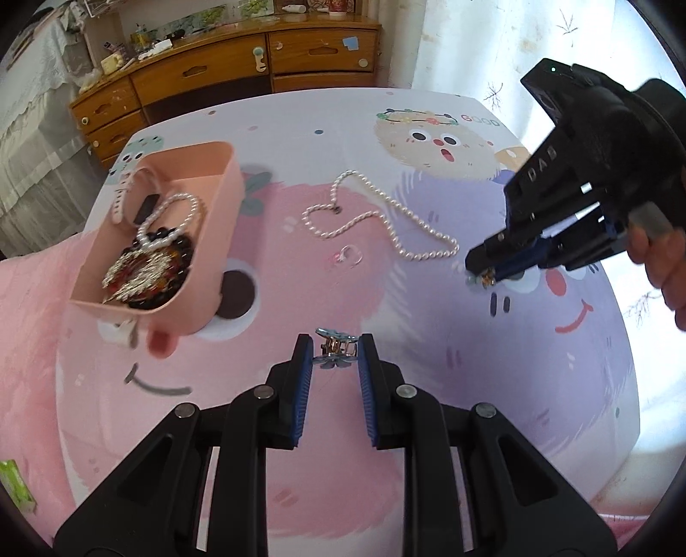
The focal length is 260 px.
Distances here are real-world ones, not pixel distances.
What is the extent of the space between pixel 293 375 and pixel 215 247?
139 mm

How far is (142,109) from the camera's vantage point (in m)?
0.644

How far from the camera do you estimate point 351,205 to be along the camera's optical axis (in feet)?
0.790

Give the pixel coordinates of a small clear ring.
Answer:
(350,254)

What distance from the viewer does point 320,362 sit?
0.127 meters

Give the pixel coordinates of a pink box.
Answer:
(171,231)

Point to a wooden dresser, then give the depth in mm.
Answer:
[240, 64], 613 mm

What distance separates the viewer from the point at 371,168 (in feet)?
0.879

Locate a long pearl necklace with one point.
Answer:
[386, 214]

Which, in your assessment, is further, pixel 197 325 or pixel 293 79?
pixel 293 79

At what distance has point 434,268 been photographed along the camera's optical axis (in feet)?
0.690

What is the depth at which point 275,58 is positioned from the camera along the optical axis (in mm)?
622

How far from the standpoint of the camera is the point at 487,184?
268 millimetres

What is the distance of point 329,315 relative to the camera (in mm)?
190

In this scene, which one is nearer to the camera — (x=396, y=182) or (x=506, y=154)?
(x=396, y=182)

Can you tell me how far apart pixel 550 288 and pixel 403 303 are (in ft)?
0.548

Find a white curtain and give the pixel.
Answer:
[492,43]

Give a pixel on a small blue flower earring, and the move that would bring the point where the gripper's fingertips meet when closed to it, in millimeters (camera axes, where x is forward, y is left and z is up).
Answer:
(335, 348), offset (-6, 0, -4)

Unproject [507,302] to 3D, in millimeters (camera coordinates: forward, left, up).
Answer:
(196, -151, -30)

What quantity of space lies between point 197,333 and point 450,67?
0.636 metres

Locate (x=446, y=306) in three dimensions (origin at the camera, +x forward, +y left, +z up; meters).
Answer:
(0.194, -0.087, -0.030)

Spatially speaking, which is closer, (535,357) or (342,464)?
(342,464)

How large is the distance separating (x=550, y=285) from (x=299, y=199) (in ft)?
0.889
